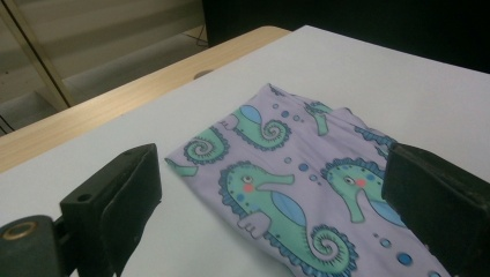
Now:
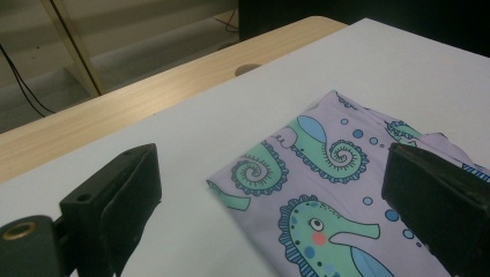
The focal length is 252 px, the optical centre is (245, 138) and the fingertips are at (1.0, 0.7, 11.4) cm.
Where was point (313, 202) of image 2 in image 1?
[247, 165]
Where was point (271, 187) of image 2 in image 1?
[214, 158]
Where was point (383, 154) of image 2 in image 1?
[302, 126]
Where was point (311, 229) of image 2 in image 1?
[243, 182]
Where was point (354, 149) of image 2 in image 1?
[281, 125]
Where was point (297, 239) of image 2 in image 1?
[232, 190]
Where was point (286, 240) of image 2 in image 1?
[223, 192]
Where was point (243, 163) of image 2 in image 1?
[193, 143]
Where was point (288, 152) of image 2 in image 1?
[230, 133]
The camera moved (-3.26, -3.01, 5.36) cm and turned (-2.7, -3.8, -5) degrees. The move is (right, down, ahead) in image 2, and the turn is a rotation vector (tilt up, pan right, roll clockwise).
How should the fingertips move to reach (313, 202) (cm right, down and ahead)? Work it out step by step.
Match in image 1: (247, 165)
Lens distortion: small
Without the rotation = (247, 165) rotated by (2.7, 3.8, 5) degrees = (262, 154)
Disparity in x = 262 − 313 = -51 px
Pixels from centre = 262 − 245 = 17 px
Depth = (focal length × move right − pixels from centre × move ahead) ÷ disparity = (252 × (-3.26) − 17 × 5.36) ÷ (-51) = (-821.52 − 91.12) ÷ (-51) = -912.64 ÷ (-51) = 17.9 cm
Right of the camera = (x − centre x) × depth ÷ focal length = (313 − 245) × 17.9 ÷ 252 = 4.8 cm
Down from the camera = (y − centre y) × depth ÷ focal length = (202 − 138) × 17.9 ÷ 252 = 4.5 cm
Offset = (right, down, depth) − fingertips = (4.8, 4.5, 17.9) − (1.0, 0.7, 11.4) = (3.8, 3.8, 6.5) cm
If I closed now, would that point be between the fingertips? no
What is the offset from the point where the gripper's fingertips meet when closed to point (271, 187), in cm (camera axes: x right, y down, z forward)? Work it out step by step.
Match in image 1: (214, 158)
Lens distortion: small
Without the rotation = (214, 158) rotated by (2.7, 3.8, 5) degrees = (230, 144)
Disparity in y = 144 − 187 = -43 px
Pixels from centre = 144 − 138 = 6 px
Depth = (focal length × move down − pixels from centre × move ahead) ÷ disparity = (252 × (-3.01) − 6 × 5.36) ÷ (-43) = (-758.52 − 32.16) ÷ (-43) = -790.68 ÷ (-43) = 18.4 cm
Right of the camera = (x − centre x) × depth ÷ focal length = (271 − 245) × 18.4 ÷ 252 = 1.9 cm
Down from the camera = (y − centre y) × depth ÷ focal length = (187 − 138) × 18.4 ÷ 252 = 3.6 cm
Offset = (right, down, depth) − fingertips = (1.9, 3.6, 18.4) − (1.0, 0.7, 11.4) = (0.9, 2.9, 7.0) cm
If I closed now, would that point be between the fingertips? no
